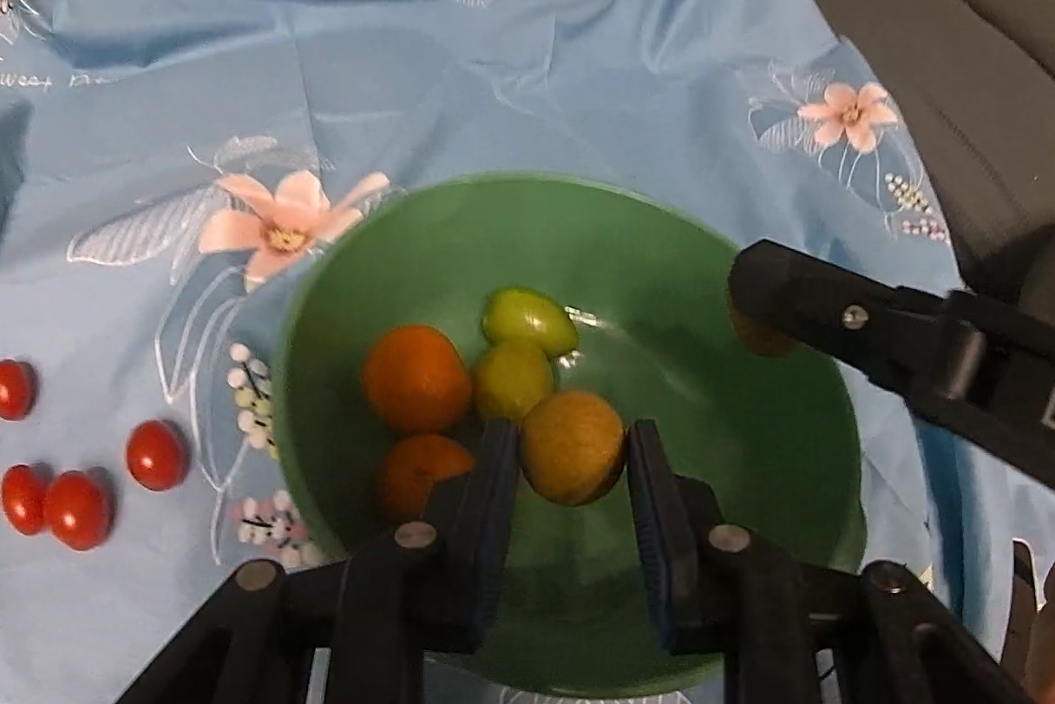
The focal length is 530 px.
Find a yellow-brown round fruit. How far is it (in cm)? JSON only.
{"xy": [572, 459], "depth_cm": 11.4}
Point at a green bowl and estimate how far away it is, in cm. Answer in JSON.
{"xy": [750, 455], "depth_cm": 22.7}
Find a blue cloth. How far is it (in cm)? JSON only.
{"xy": [489, 81], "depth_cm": 39.8}
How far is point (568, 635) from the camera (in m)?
0.164
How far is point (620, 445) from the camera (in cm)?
11.8
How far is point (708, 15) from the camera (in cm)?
56.2
